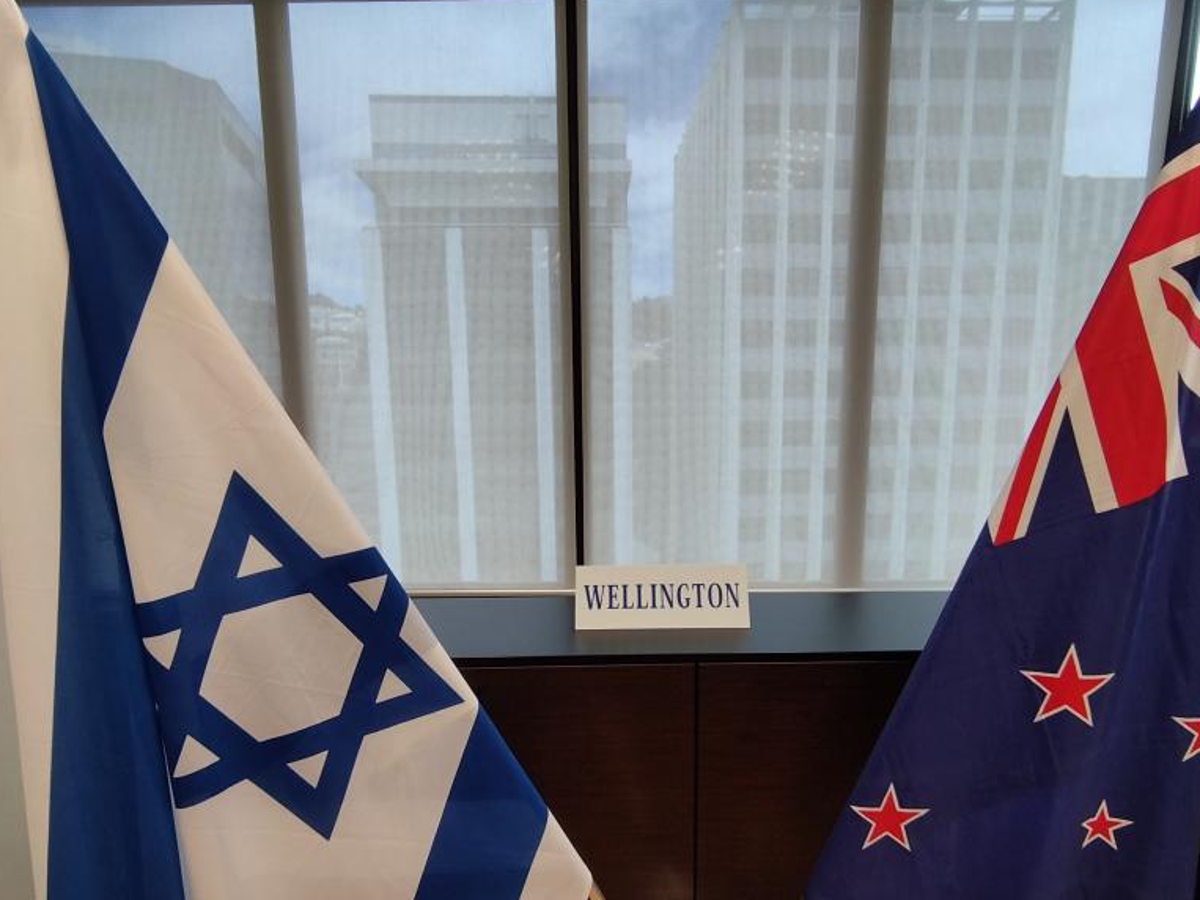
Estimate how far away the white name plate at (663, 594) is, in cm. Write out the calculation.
Edge pixels: (574, 597), (750, 597)
Actual size ≈ 37.5 cm
Size in pixels = 750 − 574 = 176 px
Focal length ≈ 590 px
Distance from the camera = focal length × actual size ÷ size in pixels = 590 × 37.5 ÷ 176 = 125.7 cm
